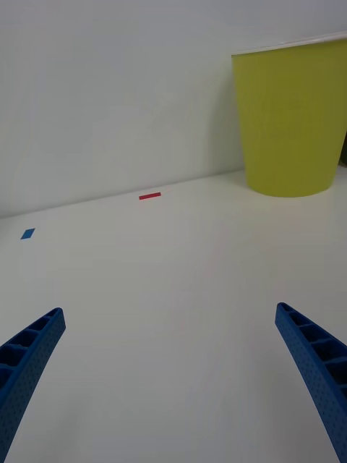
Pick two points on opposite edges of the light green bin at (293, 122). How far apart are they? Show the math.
Real size ~ 22.7 cm
Edges: (288, 46), (306, 195)
Apparent size = sqrt((306 - 288)**2 + (195 - 46)**2) = 150 px
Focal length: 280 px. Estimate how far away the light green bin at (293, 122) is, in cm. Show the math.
Distance from the camera = focal length * real size / apparent size = 280 * 22.7 / 150 = 42.4 cm
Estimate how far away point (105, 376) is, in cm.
26.4
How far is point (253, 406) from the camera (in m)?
0.222
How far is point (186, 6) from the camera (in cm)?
47.2
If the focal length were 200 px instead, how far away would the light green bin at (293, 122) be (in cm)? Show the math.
Distance from the camera = focal length * real size / apparent size = 200 * 22.7 / 150 = 30.3 cm
